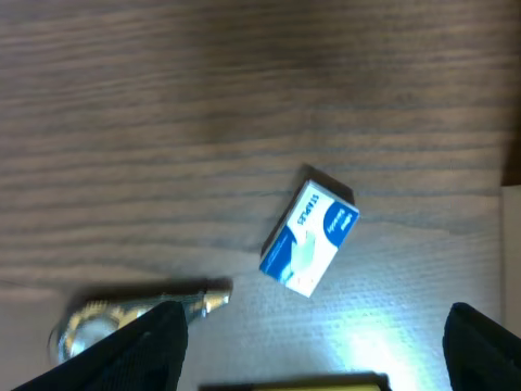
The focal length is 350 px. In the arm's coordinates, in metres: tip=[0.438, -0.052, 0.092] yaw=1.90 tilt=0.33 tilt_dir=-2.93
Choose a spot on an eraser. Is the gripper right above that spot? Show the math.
Eraser: at (321, 217)
Where the gripper would land: (304, 241)
Error right in the image ≈ 0.008 m
Error up in the image ≈ 0.012 m
Image right, in the arm's axes = (cos(yaw), sin(yaw)) = (cos(1.90), sin(1.90)) = (-0.323, 0.946)
Image up, in the arm's axes = (-sin(yaw), cos(yaw)) = (-0.946, -0.323)
Move = error right · image right + error up · image up = 0.008 · (-0.323, 0.946) + 0.012 · (-0.946, -0.323) = (-0.014, 0.004) m
Goal = tip + move = (0.438, -0.052) + (-0.014, 0.004) = (0.424, -0.048) m
Distance to move = √((-0.014)² + 0.004²) = 0.015 m
Lined up (within 0.02 m)? 0.015 < 0.02, so yes
